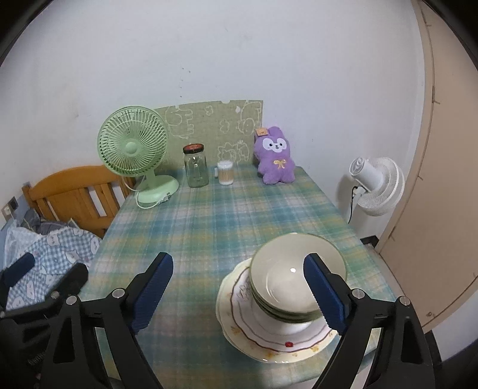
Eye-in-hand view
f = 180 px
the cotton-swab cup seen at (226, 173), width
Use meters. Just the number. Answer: 0.07
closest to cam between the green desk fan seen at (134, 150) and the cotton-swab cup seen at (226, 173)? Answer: green desk fan
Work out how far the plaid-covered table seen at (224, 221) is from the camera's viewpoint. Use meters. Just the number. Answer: 0.49
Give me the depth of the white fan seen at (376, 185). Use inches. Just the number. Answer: 25
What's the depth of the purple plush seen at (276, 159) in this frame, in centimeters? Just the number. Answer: 61
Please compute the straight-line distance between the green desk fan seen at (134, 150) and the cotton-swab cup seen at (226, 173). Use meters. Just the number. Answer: 0.31
